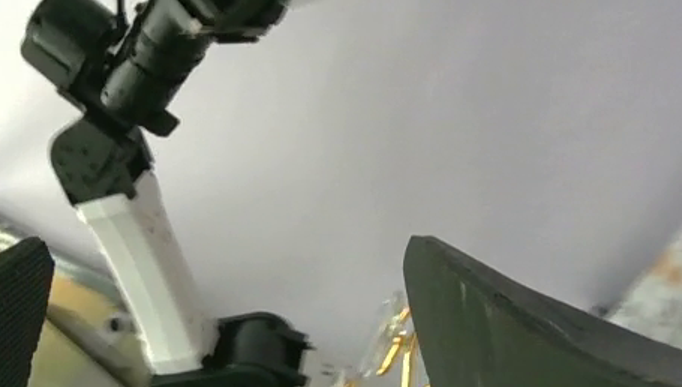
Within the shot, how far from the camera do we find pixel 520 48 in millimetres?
761

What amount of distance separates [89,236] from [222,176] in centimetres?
25.2

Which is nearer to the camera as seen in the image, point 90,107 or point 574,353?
point 574,353

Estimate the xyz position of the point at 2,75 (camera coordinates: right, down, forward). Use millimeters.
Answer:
(-489, -170, 865)

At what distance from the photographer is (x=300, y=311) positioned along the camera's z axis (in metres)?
0.955

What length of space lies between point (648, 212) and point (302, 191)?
41.2cm

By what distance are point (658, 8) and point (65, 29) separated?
602mm

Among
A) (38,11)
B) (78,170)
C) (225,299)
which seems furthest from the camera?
(225,299)

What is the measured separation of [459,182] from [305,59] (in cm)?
24.5

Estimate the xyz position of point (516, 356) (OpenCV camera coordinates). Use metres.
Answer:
(0.024, 0.023, 0.098)

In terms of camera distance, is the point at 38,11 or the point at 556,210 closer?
the point at 38,11

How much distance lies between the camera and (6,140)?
0.908 meters

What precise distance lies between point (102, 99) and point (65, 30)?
0.194 feet

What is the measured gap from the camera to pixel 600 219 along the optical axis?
841 mm

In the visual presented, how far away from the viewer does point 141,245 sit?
0.523 meters

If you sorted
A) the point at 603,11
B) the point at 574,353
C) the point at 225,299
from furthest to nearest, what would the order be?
the point at 225,299 → the point at 603,11 → the point at 574,353

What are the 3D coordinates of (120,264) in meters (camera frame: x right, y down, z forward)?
(-0.186, 0.061, 0.529)

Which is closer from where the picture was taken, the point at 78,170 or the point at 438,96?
the point at 78,170

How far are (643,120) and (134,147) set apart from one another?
0.573 m

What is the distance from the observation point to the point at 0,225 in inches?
37.54

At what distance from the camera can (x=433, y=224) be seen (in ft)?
2.854

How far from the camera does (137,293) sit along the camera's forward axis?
538 millimetres

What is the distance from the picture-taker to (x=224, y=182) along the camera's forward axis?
34.91 inches
